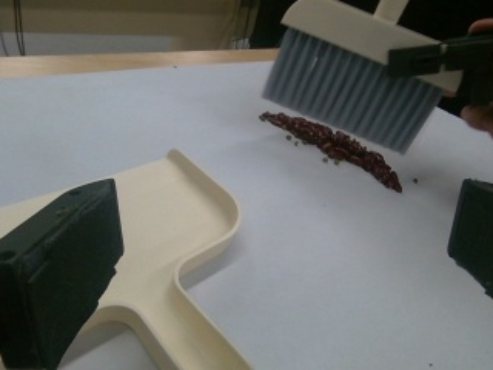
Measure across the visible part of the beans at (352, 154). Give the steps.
True size ≈ 15.2 cm
Edges: (277, 112), (398, 180)
Apparent size = √((398 − 277)² + (180 − 112)²) = 139 px
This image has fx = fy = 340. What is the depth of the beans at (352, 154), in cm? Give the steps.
Depth = focal length × true size / apparent size = 340 × 15.2 / 139 = 37.2 cm
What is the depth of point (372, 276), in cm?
23.2
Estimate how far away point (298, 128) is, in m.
0.377
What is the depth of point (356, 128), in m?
0.312
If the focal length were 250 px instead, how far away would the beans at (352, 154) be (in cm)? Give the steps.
Depth = focal length × true size / apparent size = 250 × 15.2 / 139 = 27.3 cm
